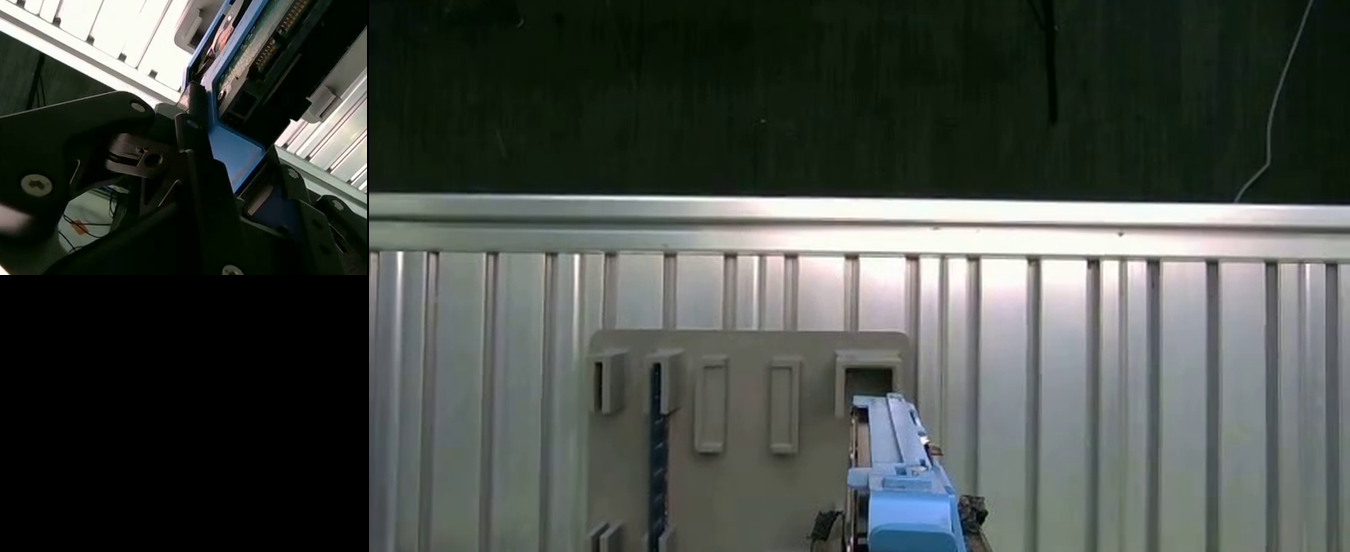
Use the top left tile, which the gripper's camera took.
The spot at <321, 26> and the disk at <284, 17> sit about 0.013 m from each other.
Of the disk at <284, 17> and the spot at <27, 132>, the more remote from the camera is the disk at <284, 17>.
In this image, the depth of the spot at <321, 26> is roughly 0.109 m.
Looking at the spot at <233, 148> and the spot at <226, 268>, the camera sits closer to the spot at <226, 268>.
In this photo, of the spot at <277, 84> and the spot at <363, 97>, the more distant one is the spot at <363, 97>.
